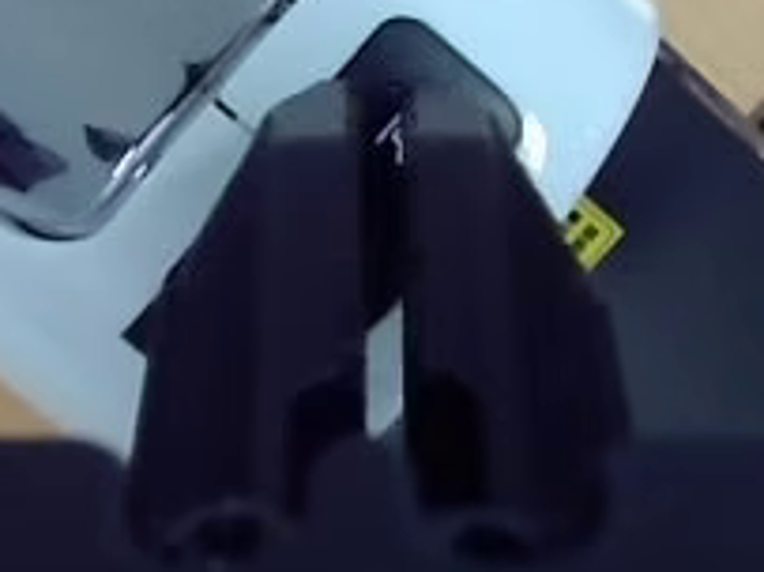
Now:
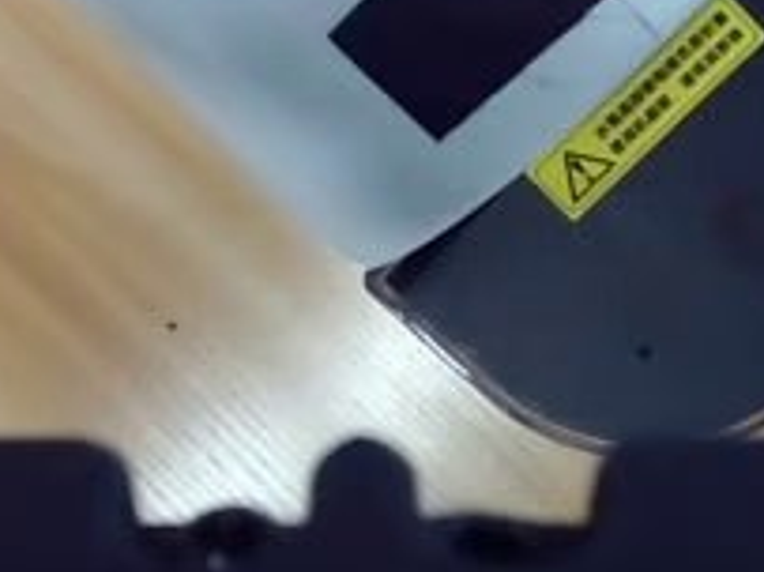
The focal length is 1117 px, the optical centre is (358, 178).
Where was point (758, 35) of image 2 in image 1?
[613, 231]
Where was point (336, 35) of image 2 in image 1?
[129, 334]
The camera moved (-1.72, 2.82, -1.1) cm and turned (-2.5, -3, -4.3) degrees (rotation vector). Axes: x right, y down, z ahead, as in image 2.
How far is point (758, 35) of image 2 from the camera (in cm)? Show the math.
Match in image 1: (613, 231)
Lens distortion: small
Without the rotation = (613, 231) rotated by (2.5, 3, 4.3) degrees = (672, 204)
Parallax in y = 204 − 35 = 169 px
Pixels from centre = 204 − 178 = 26 px
Depth = (focal length × move down − pixels from centre × move ahead) ÷ parallax = (1117 × 2.82 − 26 × (-1.1)) ÷ 169 = (3149.94 − (-28.6)) ÷ 169 = 3178.54 ÷ 169 = 18.8 cm
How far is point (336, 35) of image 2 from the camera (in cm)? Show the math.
Match in image 1: (129, 334)
Lens distortion: small
Without the rotation = (129, 334) rotated by (2.5, 3, 4.3) degrees = (181, 268)
Parallax in y = 268 − 35 = 233 px
Pixels from centre = 268 − 178 = 90 px
Depth = (focal length × move down − pixels from centre × move ahead) ÷ parallax = (1117 × 2.82 − 90 × (-1.1)) ÷ 233 = (3149.94 − (-99)) ÷ 233 = 3248.94 ÷ 233 = 13.9 cm
